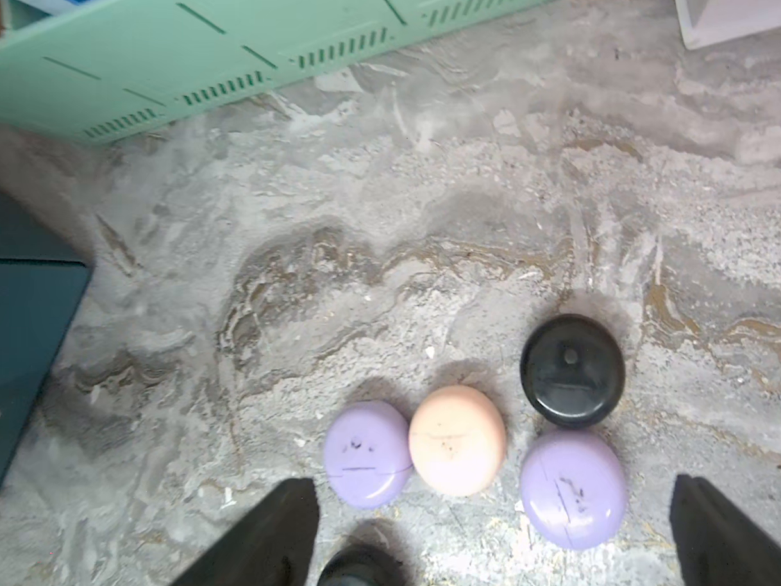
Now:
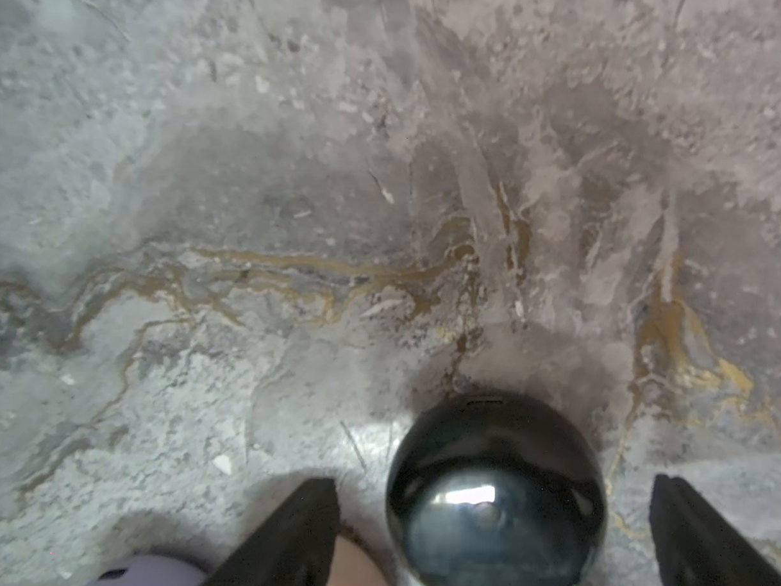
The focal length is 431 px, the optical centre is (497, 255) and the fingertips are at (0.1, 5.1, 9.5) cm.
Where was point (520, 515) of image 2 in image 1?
[587, 360]
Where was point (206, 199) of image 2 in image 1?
[460, 220]
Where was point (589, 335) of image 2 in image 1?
[622, 297]
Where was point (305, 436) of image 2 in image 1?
[476, 339]
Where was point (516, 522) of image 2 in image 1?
[584, 363]
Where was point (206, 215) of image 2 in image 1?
[459, 226]
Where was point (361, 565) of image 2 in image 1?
[496, 416]
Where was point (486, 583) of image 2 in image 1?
[566, 395]
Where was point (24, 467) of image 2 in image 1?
[325, 344]
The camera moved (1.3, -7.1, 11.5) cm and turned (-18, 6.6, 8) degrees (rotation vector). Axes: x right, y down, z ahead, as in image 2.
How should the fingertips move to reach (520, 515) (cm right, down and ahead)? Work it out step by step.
In image 1: (587, 360)
Lens distortion: small
With the camera's turn undone = (587, 360) rotated by (18, -6.6, -8) degrees = (538, 213)
Disparity in y = 213 - 515 = -302 px
Pixels from centre = 213 - 255 = -42 px
Depth = (focal length × move down - pixels from centre × move ahead) / disparity = (431 × (-7.1) - (-42) × 11.5) / (-302) = (-3060.1 - (-483)) / (-302) = -2577.1 / (-302) = 8.5 cm
Right of the camera ≈ 0.5 cm
Down from the camera ≈ 4.8 cm
Offset = (right, down, depth) - fingertips = (0.5, 4.8, 8.5) - (0.1, 5.1, 9.5) = (0.4, -0.3, -1.0) cm
Between the fingers? yes
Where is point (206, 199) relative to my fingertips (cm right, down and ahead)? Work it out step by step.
In image 1: (460, 220)
Lens distortion: small
With the camera's turn undone = (460, 220) rotated by (18, -6.6, -8) degrees = (389, 84)
Disparity in x = 389 - 206 = 183 px
Pixels from centre = 389 - 497 = -108 px
Depth = (focal length × move right - pixels from centre × move ahead) / disparity = (431 × 1.3 - (-108) × 11.5) / 183 = (560.3 - (-1242)) / 183 = 1802.3 / 183 = 9.8 cm
Right of the camera = (x - centre x) × depth / focal length = (206 - 497) × 9.8 / 431 = -6.6 cm
Down from the camera = (y - centre y) × depth / focal length = (199 - 255) × 9.8 / 431 = -1.3 cm
Offset = (right, down, depth) - fingertips = (-6.6, -1.3, 9.8) - (0.1, 5.1, 9.5) = (-6.7, -6.4, 0.3) cm
Between the fingers? no
